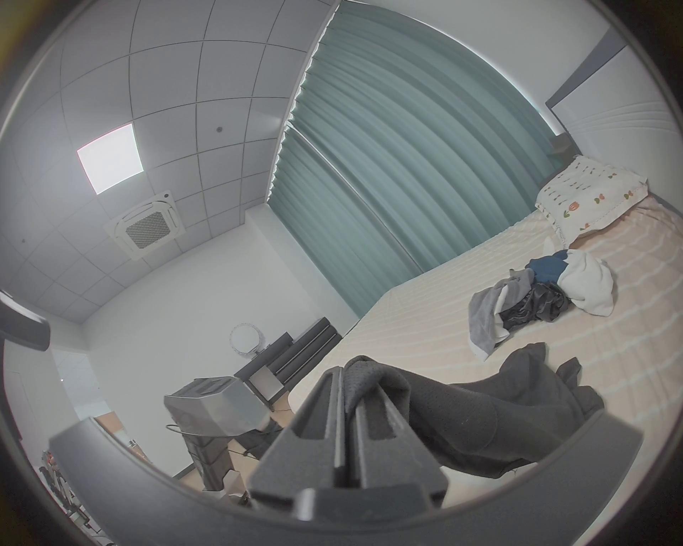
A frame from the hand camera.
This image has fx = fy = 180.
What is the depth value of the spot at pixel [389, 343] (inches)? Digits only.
36.8

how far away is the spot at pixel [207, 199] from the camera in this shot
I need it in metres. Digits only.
2.210

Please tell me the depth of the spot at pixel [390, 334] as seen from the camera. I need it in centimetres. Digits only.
101.8

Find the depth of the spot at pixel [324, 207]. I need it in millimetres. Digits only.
2411

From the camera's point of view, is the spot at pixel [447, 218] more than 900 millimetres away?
Yes.

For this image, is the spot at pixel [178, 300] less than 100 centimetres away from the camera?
No.

